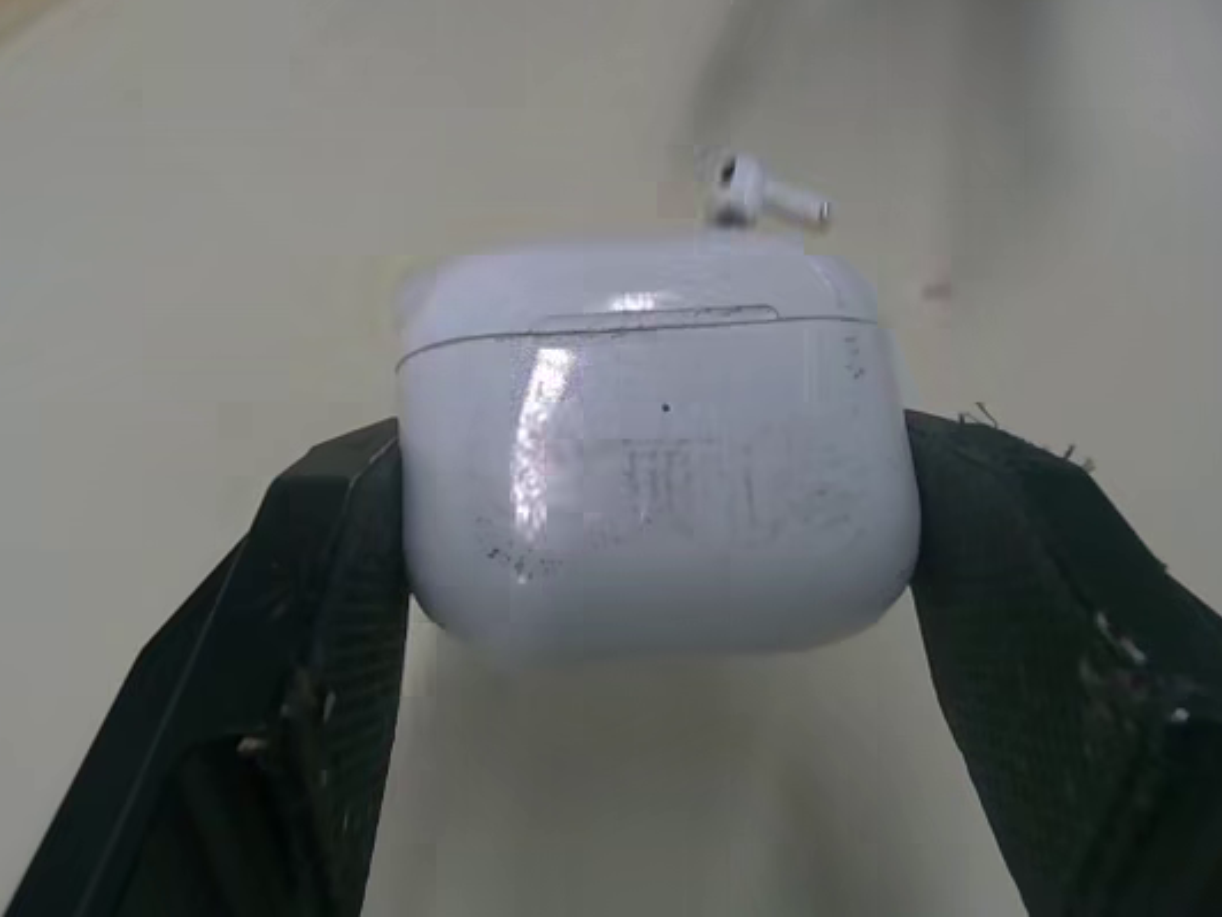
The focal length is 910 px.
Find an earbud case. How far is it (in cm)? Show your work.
Location: (658, 442)
Opposite edges: (403, 458), (906, 436)
Span in the image = √((906 - 403)² + (458 - 436)²) = 503 px
True span ≈ 5.0 cm
Distance from the camera = focal length × true span / span in the image = 910 × 5.0 / 503 = 9.0 cm
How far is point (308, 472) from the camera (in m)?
0.083
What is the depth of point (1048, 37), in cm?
24.2
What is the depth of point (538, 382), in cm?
8.6
